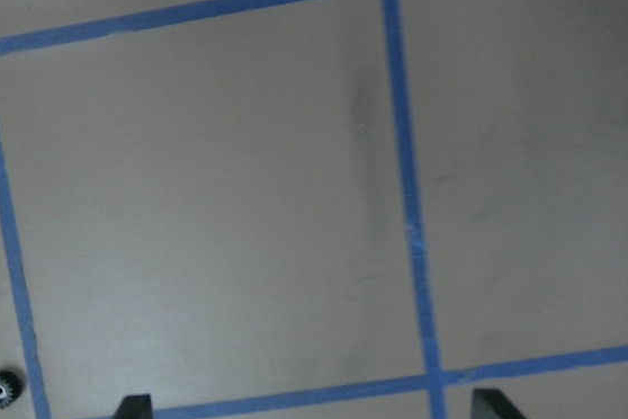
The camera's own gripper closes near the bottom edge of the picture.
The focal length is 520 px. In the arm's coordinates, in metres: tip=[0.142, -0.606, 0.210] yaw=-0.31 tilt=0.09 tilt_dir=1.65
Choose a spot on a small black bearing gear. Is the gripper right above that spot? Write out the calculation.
Small black bearing gear: at (3, 385)
Going straight down, the gripper lands at: (298, 287)
Offset right in the picture ~ -0.212 m
Offset up in the picture ~ -0.065 m
Picture right, in the arm's axes = (cos(yaw), sin(yaw)) = (cos(-0.31), sin(-0.31)) = (0.952, -0.305)
Picture up, in the arm's axes = (-sin(yaw), cos(yaw)) = (0.305, 0.952)
Move = offset right * picture right + offset up * picture up = -0.212 * (0.952, -0.305) + (-0.065) * (0.305, 0.952) = (-0.222, 0.003) m
Goal = tip + move = (0.142, -0.606) + (-0.222, 0.003) = (-0.080, -0.603) m
Distance to move = sqrt((-0.222)**2 + 0.003**2) = 0.222 m
Lined up (within 0.02 m)? 0.222 >= 0.02, so no
